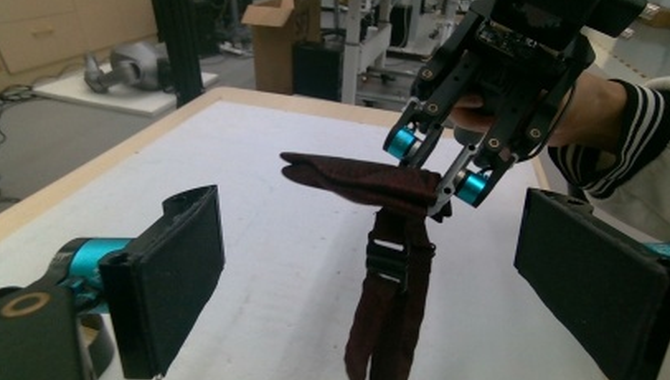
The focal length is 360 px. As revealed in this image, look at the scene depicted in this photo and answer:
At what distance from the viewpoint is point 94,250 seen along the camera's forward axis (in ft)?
0.237

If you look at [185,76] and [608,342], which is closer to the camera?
[608,342]

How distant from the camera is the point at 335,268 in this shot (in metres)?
0.314

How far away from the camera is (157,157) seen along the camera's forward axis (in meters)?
0.445

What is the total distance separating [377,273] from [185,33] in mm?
1347

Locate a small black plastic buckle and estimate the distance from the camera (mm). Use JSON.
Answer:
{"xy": [400, 256], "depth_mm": 138}

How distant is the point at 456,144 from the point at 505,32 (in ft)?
1.118

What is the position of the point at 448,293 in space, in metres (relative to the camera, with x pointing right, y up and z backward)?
(0.094, -0.086, -0.298)

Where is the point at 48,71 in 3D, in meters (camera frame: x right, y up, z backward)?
(-1.894, 0.781, -2.319)

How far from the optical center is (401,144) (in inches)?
7.15

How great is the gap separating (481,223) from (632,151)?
150 mm

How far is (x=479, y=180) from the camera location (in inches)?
6.73

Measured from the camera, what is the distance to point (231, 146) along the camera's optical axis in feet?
1.573

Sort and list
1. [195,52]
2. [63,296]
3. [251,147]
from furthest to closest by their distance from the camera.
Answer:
[195,52] → [251,147] → [63,296]

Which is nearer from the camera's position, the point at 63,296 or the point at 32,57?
the point at 63,296

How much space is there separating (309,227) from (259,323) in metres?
0.113

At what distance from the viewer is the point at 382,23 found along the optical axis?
265.5 cm

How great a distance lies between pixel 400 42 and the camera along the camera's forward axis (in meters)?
3.211
